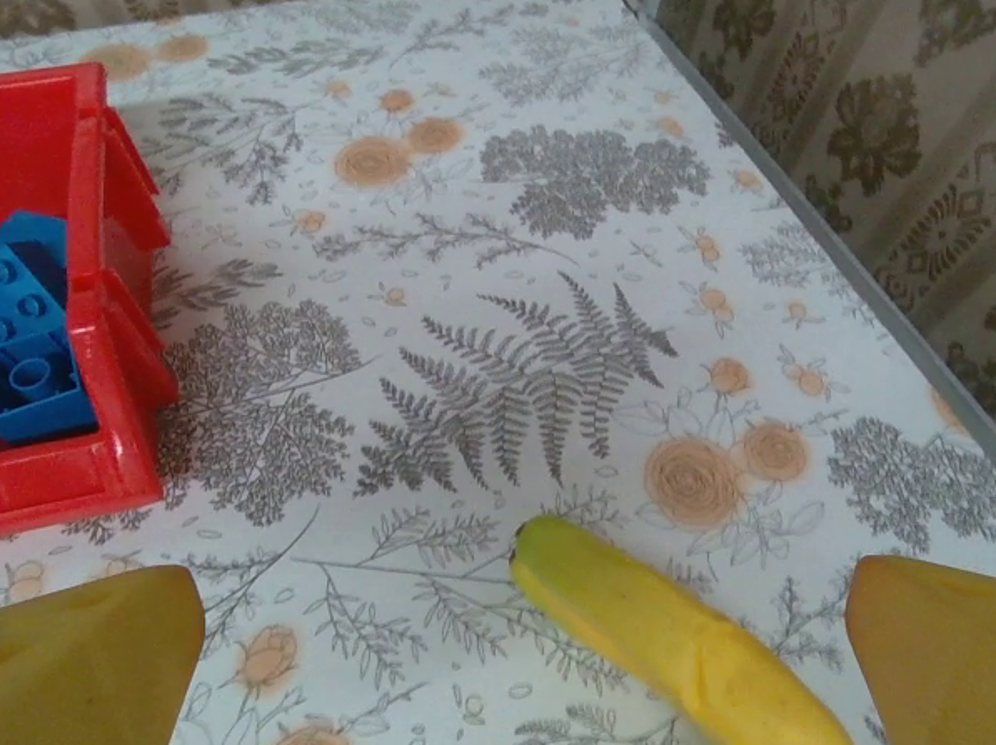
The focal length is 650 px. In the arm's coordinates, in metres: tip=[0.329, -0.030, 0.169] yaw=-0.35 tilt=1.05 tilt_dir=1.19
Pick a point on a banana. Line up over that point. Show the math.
Banana: at (663, 632)
Going straight down, the gripper lands at: (497, 714)
Offset right in the image ≈ 0.045 m
Offset up in the image ≈ 0.014 m
Image right, in the arm's axes = (cos(yaw), sin(yaw)) = (cos(-0.35), sin(-0.35)) = (0.939, -0.343)
Image up, in the arm's axes = (-sin(yaw), cos(yaw)) = (0.343, 0.939)
Move = offset right * image right + offset up * image up = 0.045 * (0.939, -0.343) + 0.014 * (0.343, 0.939) = (0.047, -0.002) m
Goal = tip + move = (0.329, -0.030) + (0.047, -0.002) = (0.376, -0.032) m
Distance to move = sqrt(0.047^2 + (-0.002)^2) = 0.047 m
Lined up to begin with (within 0.02 m)? 0.047 >= 0.02, so no
